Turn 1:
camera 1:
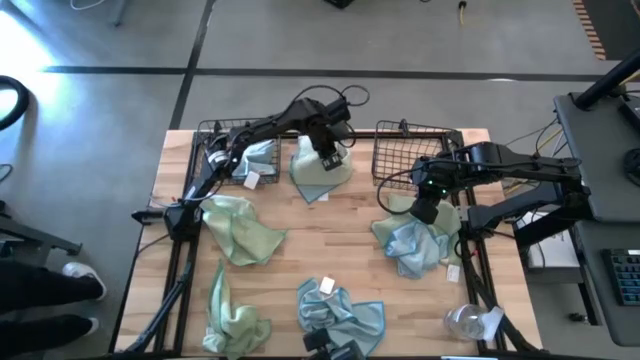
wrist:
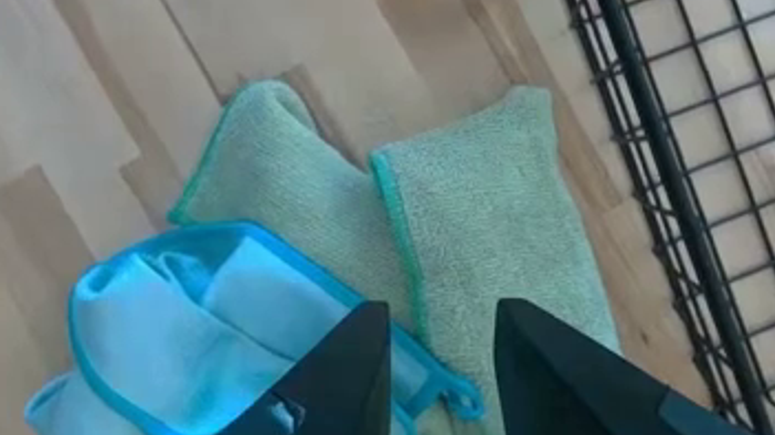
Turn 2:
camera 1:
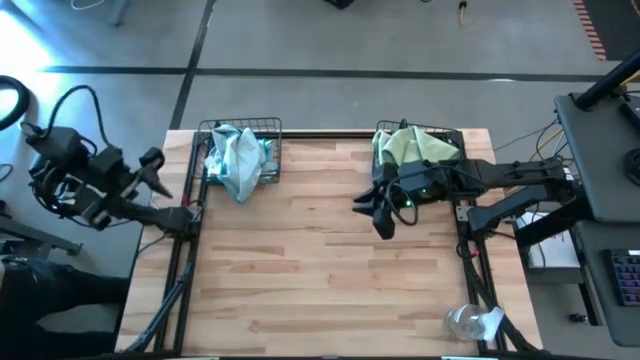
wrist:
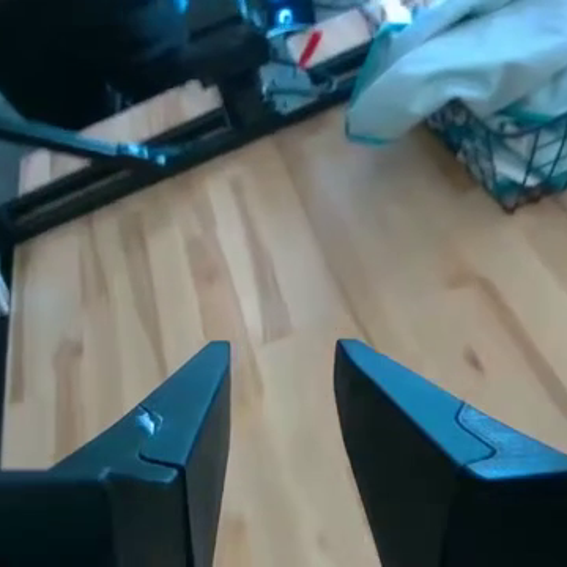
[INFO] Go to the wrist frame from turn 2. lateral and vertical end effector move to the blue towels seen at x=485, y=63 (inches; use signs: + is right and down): [7.1, -3.0]
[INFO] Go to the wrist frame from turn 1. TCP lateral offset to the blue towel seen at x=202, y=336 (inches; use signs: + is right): -3.4
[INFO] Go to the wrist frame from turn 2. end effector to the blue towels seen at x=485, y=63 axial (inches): 13.5
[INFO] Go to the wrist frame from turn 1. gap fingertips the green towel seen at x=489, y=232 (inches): 7.0
